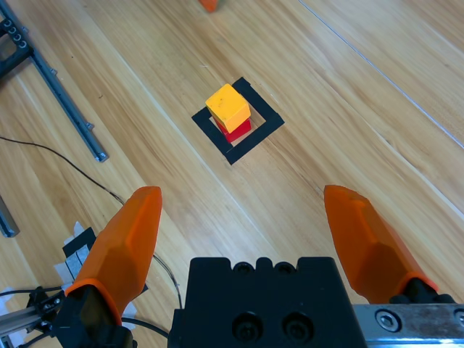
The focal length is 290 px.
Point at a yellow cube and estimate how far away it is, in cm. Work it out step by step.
Location: (229, 108)
Edge pixels: (216, 92), (241, 122)
Span in pixels = sqrt((241 - 216)^2 + (122 - 92)^2) = 39 px
Real span: about 5.1 cm
Distance = focal length * real span / span in pixels = 290 * 5.1 / 39 = 37.9 cm
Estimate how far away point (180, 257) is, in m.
0.408
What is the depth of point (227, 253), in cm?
40.0
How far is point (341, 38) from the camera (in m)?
0.435
